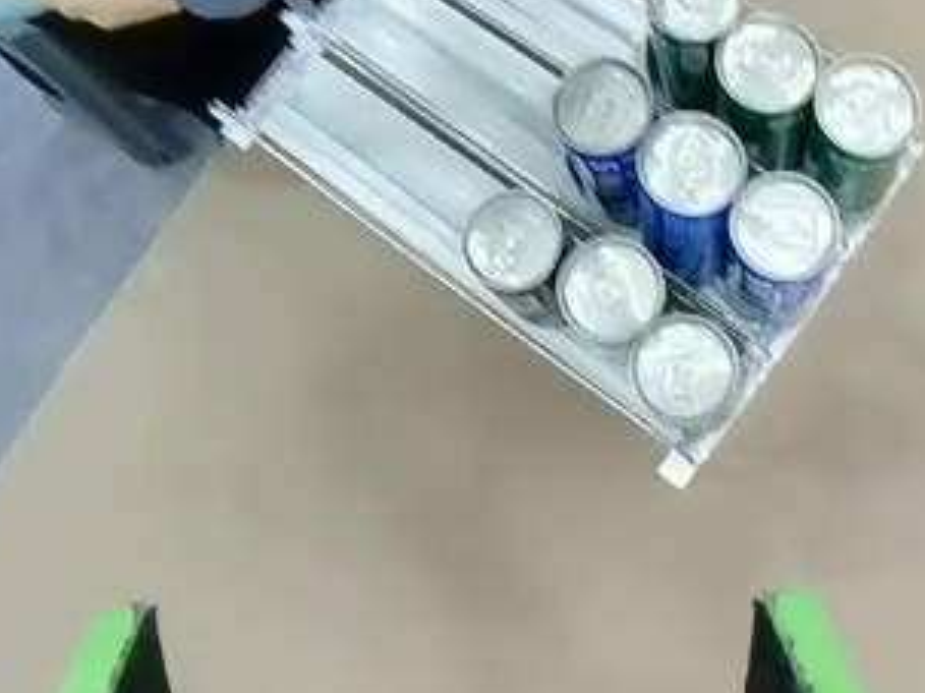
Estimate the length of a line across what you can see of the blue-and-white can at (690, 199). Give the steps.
Real span ≈ 4.5 cm
Edge pixels: (639, 199), (734, 199)
Apparent span = 734 - 639 = 95 px
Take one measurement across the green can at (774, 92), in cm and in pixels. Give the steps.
Real span ≈ 4.5 cm
Edge pixels: (719, 81), (809, 99)
Apparent span = √((809 - 719)² + (99 - 81)²) = 92 px
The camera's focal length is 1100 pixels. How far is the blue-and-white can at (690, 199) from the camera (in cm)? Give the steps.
Depth = focal length × real span / apparent span = 1100 × 4.5 / 95 = 52.1 cm
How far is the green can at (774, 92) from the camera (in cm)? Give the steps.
Depth = focal length × real span / apparent span = 1100 × 4.5 / 92 = 53.8 cm
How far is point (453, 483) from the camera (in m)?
0.658
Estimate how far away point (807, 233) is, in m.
0.498
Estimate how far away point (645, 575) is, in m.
0.621
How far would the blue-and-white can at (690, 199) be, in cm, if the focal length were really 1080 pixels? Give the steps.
Depth = focal length × real span / apparent span = 1080 × 4.5 / 95 = 51.2 cm
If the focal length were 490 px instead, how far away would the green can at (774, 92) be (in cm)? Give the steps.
Depth = focal length × real span / apparent span = 490 × 4.5 / 92 = 24.0 cm
